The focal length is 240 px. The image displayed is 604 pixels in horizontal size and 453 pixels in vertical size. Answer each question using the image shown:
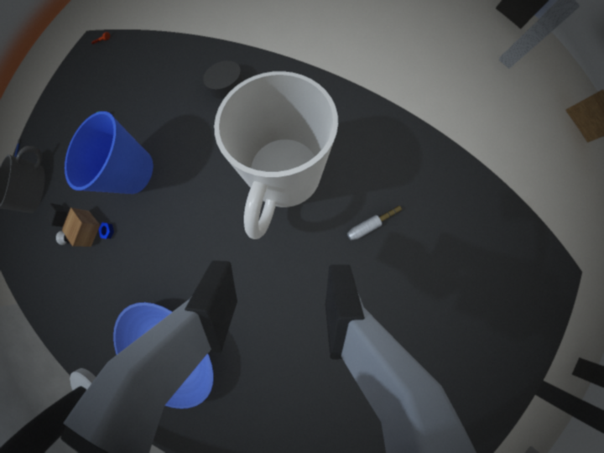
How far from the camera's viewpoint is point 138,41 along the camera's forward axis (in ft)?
0.862

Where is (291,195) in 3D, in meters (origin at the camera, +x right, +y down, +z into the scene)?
(-0.008, -0.025, 0.189)

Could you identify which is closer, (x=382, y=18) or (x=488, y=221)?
(x=488, y=221)

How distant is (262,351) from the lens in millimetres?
234

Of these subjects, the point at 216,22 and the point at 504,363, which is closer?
the point at 504,363

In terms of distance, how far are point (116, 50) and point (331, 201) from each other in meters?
0.485

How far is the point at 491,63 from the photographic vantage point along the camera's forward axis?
1027 millimetres

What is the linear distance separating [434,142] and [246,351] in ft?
1.093

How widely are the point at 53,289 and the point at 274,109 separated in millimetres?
441

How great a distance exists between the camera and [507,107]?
1000mm

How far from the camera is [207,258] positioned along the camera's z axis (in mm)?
241

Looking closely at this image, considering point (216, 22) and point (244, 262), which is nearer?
point (244, 262)

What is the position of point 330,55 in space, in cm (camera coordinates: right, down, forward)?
(14.1, -85.9, 98.5)

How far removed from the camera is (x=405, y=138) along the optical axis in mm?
254

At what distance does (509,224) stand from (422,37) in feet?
4.818

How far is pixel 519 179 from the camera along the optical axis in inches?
37.96

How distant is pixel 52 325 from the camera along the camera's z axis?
0.225m
